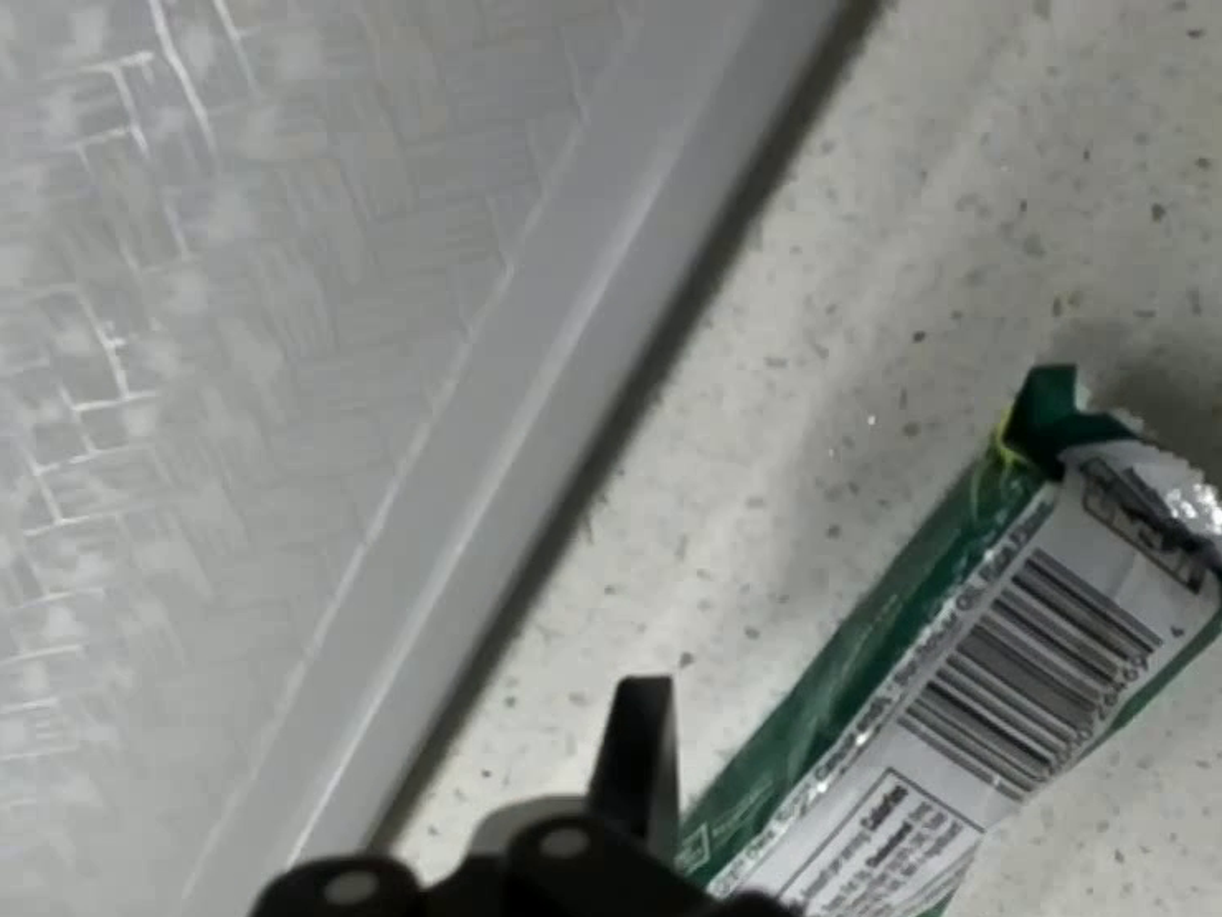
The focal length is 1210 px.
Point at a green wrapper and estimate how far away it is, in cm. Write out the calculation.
Position in the image: (1082, 564)
Edge pixels: (858, 604), (1068, 768)
Size in pixels = sqrt((1068 - 858)^2 + (768 - 604)^2) = 266 px
True size: about 3.9 cm
Distance from the camera = focal length * true size / size in pixels = 1210 * 3.9 / 266 = 17.7 cm
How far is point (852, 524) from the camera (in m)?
0.188
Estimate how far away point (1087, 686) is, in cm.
17.2
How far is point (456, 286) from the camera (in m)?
0.167
